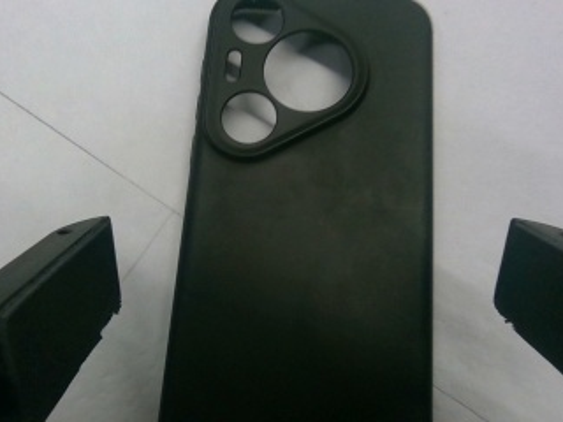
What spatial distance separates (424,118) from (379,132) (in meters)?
0.017

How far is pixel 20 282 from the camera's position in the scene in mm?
61

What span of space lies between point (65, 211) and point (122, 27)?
0.072 metres

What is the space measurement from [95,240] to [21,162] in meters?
0.079

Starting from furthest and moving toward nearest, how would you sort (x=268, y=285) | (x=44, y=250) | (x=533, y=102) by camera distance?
(x=533, y=102)
(x=268, y=285)
(x=44, y=250)

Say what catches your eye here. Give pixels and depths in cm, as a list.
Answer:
- black phone case (312, 218): 11.9 cm

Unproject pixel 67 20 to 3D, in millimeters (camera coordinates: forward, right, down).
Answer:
(142, -82, -73)

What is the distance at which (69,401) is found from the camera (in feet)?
0.386

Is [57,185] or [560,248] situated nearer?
[560,248]

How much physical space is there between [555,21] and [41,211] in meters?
0.196

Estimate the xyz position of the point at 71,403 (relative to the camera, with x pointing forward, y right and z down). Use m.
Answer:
(0.117, -0.066, 0.061)

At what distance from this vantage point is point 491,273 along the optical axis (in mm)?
125

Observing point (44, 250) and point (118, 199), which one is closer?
point (44, 250)

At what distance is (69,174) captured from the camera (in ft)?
0.430

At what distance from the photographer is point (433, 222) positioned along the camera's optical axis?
12.8 cm

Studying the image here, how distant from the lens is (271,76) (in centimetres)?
13.8

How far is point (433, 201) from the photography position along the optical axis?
12.9 centimetres

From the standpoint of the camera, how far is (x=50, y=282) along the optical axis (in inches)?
2.51
